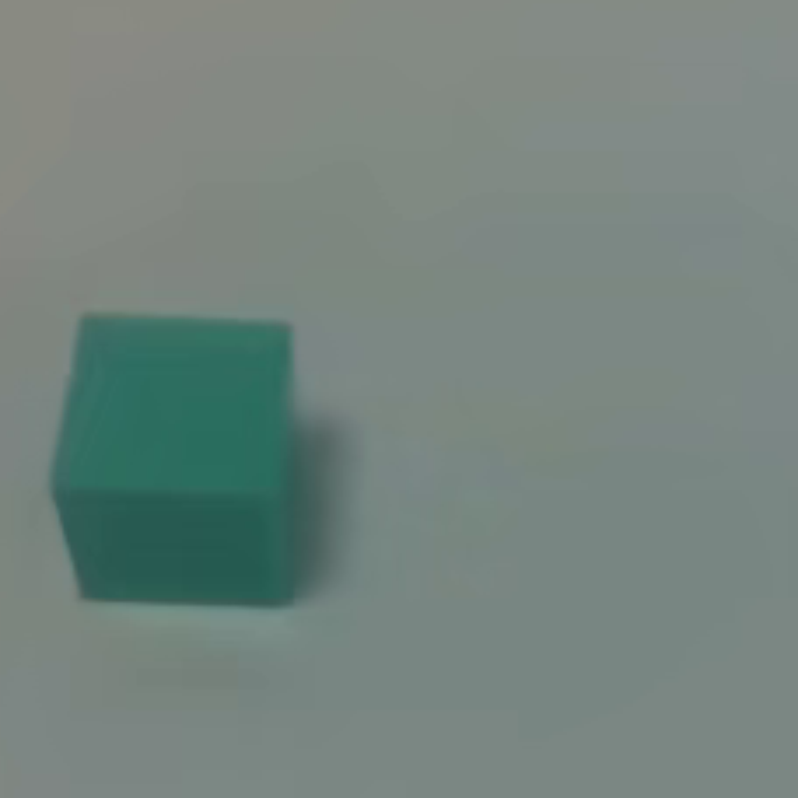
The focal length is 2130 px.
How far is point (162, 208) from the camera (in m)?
0.464
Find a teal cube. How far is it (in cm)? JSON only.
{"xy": [180, 463], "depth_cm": 37.6}
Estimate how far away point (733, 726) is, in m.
0.394
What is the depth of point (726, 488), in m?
0.427
